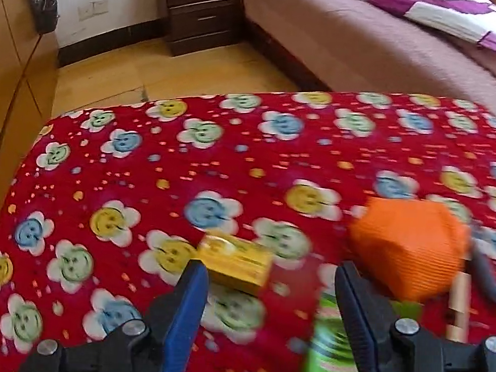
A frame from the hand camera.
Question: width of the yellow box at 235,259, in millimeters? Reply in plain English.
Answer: The real-world width of the yellow box at 235,259 is close to 30 millimeters.

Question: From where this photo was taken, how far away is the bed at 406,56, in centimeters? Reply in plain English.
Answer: The estimated depth of the bed at 406,56 from the camera is 74.8 centimeters.

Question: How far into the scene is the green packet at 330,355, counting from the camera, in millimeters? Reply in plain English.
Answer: Measured from the camera, the green packet at 330,355 is 144 millimeters away.

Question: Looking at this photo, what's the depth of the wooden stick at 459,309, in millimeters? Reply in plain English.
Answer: The wooden stick at 459,309 sits 164 millimeters from the camera.

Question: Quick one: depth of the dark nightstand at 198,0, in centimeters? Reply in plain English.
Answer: From where the picture was taken, the dark nightstand at 198,0 is about 134.2 centimeters away.

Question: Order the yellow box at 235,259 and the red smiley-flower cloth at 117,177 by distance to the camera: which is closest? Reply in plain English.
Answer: From the camera's viewpoint, the closer of the yellow box at 235,259 and the red smiley-flower cloth at 117,177 is the yellow box.

